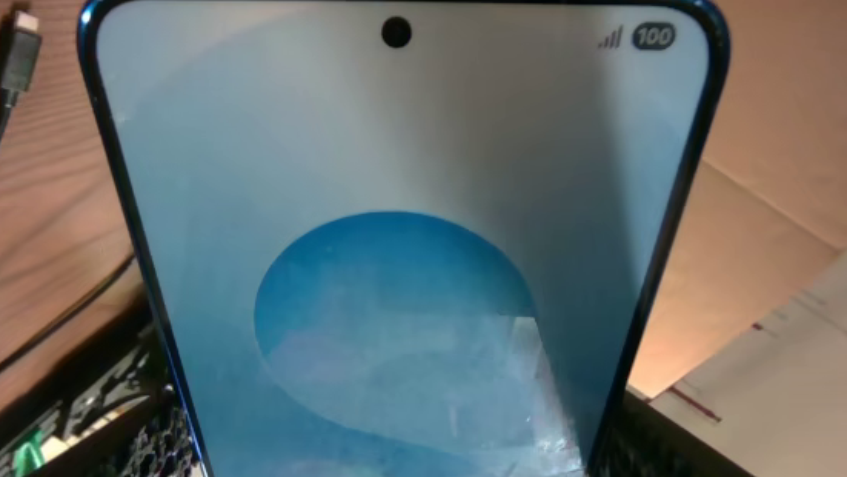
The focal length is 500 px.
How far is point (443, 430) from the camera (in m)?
0.080
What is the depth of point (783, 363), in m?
3.129
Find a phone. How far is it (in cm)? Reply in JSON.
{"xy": [403, 150], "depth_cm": 5.8}
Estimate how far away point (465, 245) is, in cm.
6.4
